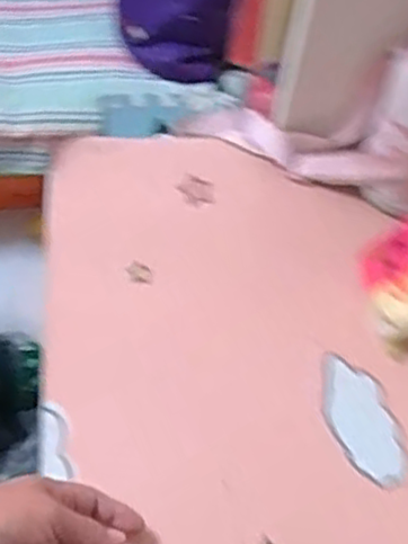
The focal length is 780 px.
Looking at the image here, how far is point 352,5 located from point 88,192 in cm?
30.0

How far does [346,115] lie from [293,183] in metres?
0.088

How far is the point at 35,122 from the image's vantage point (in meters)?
1.422

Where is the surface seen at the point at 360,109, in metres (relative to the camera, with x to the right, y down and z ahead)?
(0.153, -0.161, 0.773)

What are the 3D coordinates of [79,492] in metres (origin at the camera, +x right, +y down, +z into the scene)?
(-0.086, 0.147, 0.553)

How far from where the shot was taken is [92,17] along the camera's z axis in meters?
1.535

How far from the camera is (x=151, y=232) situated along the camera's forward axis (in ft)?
2.444

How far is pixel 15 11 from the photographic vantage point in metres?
1.554

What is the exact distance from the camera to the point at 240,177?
78.2 centimetres

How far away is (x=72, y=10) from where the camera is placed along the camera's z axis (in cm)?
155.6

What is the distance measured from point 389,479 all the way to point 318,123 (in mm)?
339

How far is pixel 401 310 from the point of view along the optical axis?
0.664m

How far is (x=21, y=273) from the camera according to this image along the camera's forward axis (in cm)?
165.4

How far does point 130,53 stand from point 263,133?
75.5 cm

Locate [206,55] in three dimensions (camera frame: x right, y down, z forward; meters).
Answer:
(0.008, -0.402, 1.416)

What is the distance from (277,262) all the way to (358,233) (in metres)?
0.079

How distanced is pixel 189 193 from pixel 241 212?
5.4 cm

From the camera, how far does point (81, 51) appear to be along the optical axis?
58.75 inches
